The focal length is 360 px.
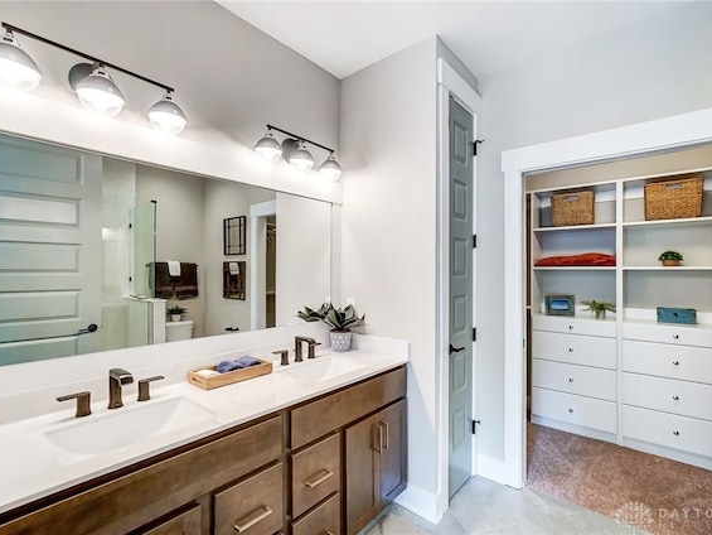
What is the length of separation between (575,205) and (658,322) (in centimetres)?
111

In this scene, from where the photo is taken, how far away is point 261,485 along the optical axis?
4.28ft

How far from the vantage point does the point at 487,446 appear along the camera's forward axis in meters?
2.42

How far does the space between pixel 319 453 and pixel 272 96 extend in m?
1.90

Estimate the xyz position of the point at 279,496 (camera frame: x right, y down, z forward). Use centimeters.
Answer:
(-30, 88, 137)

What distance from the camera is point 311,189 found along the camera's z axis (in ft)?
7.40

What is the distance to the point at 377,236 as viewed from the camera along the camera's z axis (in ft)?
7.45

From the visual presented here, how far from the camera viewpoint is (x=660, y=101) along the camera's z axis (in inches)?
73.9

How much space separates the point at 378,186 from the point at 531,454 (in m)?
2.28

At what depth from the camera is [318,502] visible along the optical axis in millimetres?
1537

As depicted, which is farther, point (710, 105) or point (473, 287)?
point (473, 287)

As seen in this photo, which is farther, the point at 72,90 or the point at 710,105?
the point at 710,105

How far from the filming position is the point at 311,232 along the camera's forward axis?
2.35 meters

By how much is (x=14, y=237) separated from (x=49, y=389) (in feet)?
1.79

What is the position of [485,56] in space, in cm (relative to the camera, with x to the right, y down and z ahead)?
(81, -131, 223)

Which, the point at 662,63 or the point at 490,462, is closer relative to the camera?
the point at 662,63

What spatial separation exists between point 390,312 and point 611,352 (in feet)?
6.43

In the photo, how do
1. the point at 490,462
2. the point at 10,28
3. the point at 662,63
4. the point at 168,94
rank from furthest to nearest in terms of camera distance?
the point at 490,462 > the point at 662,63 > the point at 168,94 > the point at 10,28

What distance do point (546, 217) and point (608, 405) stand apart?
1.66 metres

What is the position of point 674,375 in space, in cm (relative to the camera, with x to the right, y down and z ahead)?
(228, 77, 259)

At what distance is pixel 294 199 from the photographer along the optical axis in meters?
2.20

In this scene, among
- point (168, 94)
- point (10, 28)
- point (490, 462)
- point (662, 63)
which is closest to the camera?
point (10, 28)

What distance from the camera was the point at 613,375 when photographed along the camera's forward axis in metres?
2.83
